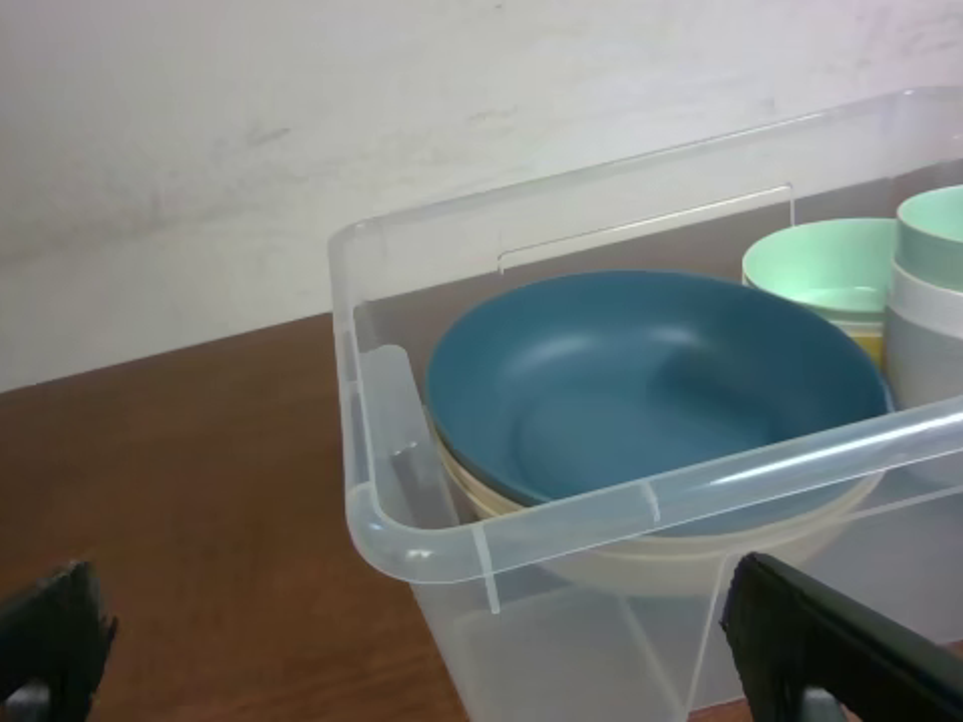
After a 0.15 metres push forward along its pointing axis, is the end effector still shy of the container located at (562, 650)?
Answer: no
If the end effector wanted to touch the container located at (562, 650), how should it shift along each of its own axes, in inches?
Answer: The fingertips will meet the container located at (562, 650) after a gripper-frame move of 1.8 inches to the right, 4.2 inches down and 3.1 inches forward.
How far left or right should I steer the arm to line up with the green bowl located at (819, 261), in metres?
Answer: About 0.252 metres to the right, I think.
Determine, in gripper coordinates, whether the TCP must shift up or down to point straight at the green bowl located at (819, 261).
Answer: In the gripper's frame, the vertical direction toward the green bowl located at (819, 261) is down.
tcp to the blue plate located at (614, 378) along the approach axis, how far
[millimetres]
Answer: 262 millimetres ahead.
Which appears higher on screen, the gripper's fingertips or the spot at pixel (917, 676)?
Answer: The gripper's fingertips are higher in the photo.
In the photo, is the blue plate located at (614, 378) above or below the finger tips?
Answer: In the photo, the blue plate located at (614, 378) is above the finger tips.
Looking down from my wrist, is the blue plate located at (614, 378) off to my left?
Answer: no
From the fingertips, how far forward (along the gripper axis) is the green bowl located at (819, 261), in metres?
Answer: About 0.329 metres, forward only.
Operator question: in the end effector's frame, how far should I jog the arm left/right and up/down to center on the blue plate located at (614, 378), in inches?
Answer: You'd move 4.3 inches to the right and 4.0 inches down.
